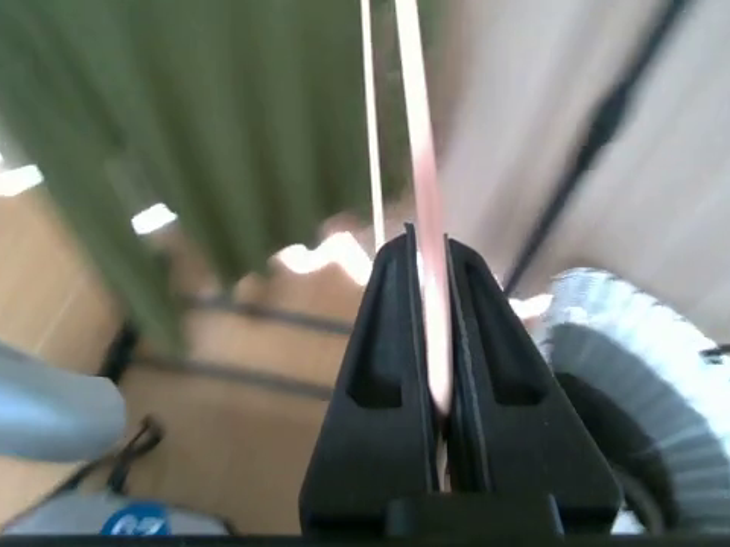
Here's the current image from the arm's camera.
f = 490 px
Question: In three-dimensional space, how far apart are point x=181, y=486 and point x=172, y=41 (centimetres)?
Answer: 80.6 cm

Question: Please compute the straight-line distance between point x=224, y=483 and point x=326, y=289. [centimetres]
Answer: 44.5 cm

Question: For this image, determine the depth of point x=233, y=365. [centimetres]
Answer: 105.8 cm

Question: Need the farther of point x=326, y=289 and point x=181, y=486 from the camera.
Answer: Point x=326, y=289

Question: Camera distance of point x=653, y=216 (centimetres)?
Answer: 91.1 cm

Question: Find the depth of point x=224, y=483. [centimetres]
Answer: 94.9 cm

